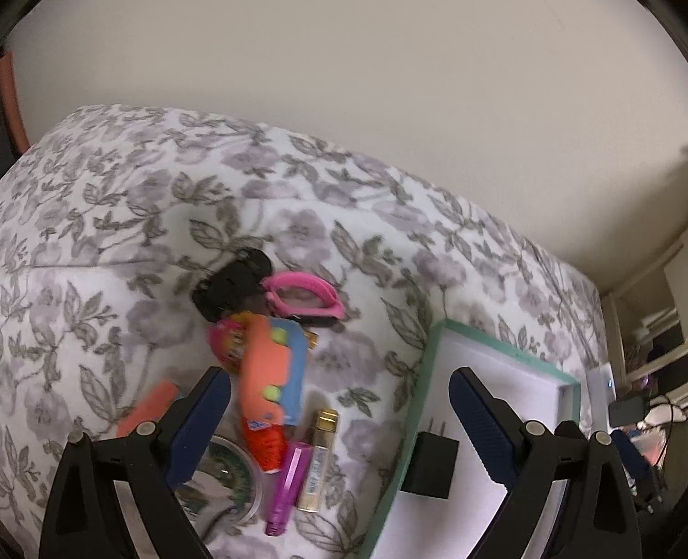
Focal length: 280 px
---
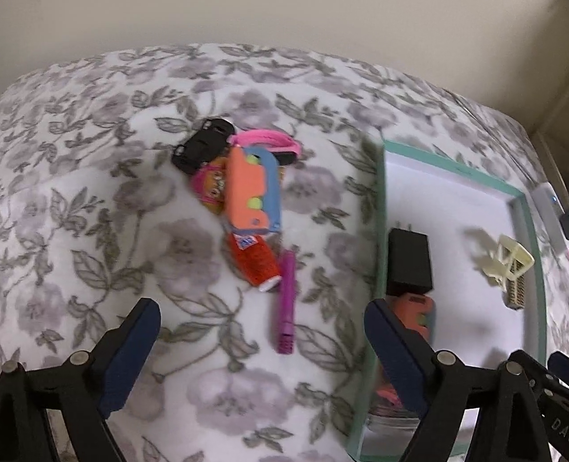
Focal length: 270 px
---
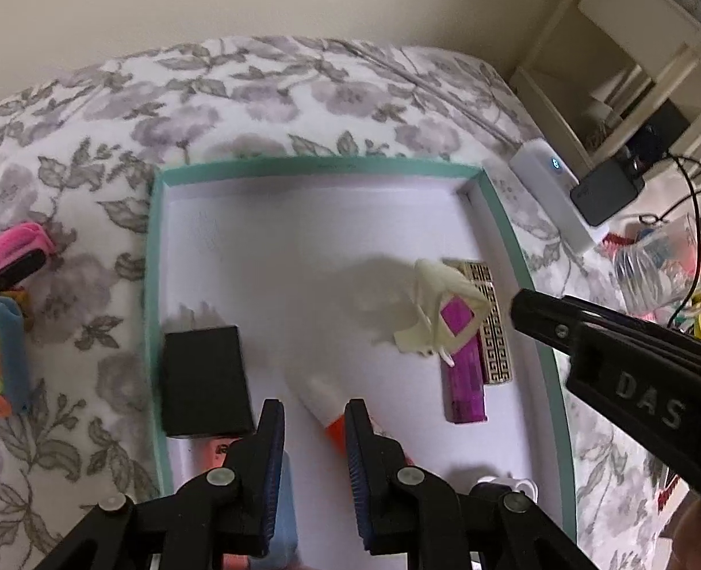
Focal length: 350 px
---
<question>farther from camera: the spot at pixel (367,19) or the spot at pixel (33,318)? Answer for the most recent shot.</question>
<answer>Between the spot at pixel (367,19) and the spot at pixel (33,318), the one lying at greater depth is the spot at pixel (367,19).</answer>
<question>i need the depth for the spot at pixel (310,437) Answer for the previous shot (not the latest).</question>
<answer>The range from the camera to the spot at pixel (310,437) is 0.164 metres.</answer>
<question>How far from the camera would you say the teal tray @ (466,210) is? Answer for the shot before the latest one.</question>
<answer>The distance from the camera to the teal tray @ (466,210) is 0.267 metres.</answer>
